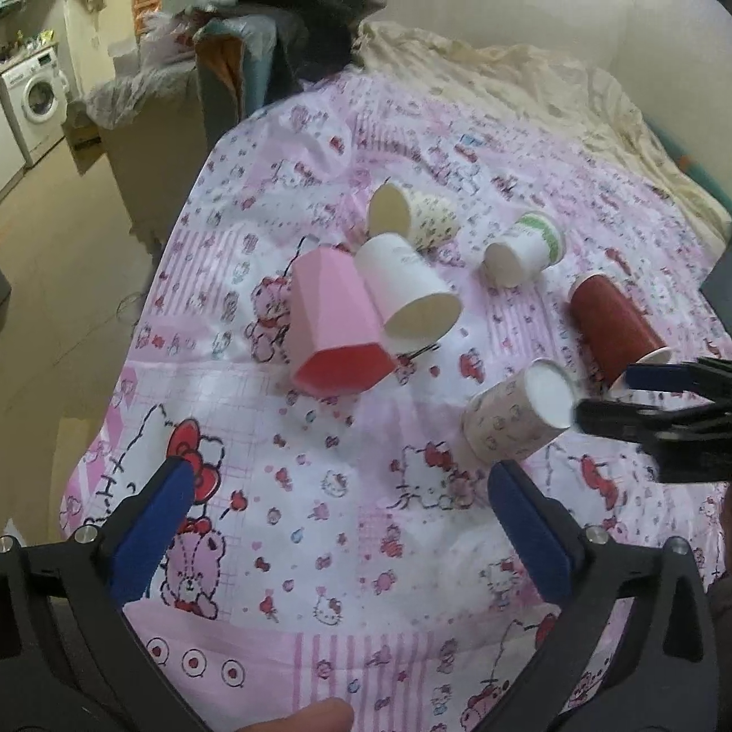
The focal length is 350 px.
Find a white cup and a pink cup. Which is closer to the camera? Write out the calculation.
White cup: pixel (406, 286), depth ≈ 23.7 cm
Pink cup: pixel (333, 321), depth ≈ 20.6 cm
Comparison: 20.6 < 23.7
Closer to the camera: pink cup
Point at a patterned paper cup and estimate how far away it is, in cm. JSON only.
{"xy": [518, 417], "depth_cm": 20.4}
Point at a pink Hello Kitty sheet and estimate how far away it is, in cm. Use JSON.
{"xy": [338, 506], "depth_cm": 20.7}
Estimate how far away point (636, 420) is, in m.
0.114
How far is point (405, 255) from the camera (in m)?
0.258
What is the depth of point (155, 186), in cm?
66.6
